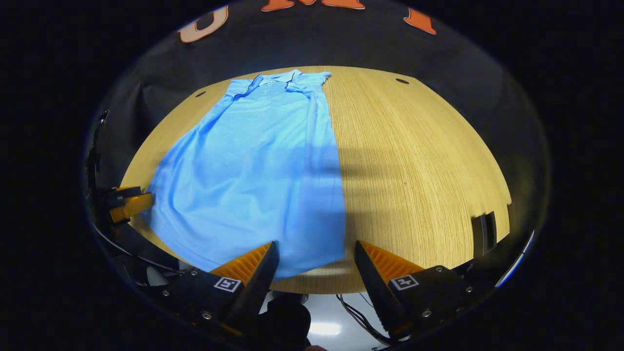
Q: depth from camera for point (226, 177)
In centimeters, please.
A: 17.9 centimeters
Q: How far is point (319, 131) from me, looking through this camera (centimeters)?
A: 21.5 centimeters
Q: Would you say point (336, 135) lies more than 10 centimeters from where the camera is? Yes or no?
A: yes
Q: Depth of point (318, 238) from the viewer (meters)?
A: 0.139 meters
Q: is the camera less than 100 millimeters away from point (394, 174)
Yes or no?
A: no
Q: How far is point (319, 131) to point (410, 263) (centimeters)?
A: 20.8 centimeters
